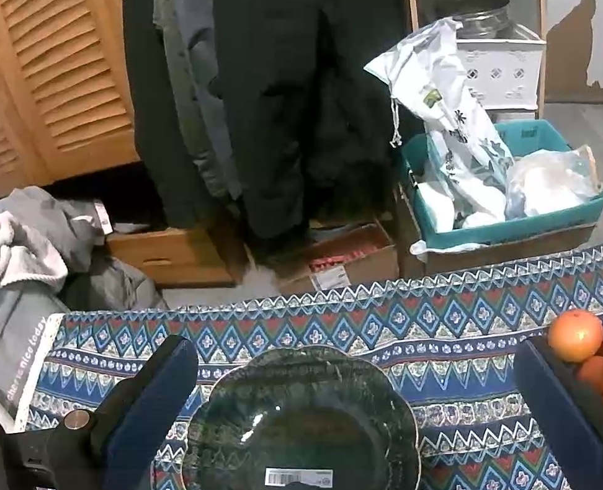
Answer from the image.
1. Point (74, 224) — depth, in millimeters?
approximately 806 mm
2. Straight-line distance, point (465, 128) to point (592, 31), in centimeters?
approximately 133.9 cm
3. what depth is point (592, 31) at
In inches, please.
approximately 44.8 in
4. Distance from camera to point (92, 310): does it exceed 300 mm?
yes
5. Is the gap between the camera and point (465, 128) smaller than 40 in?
yes
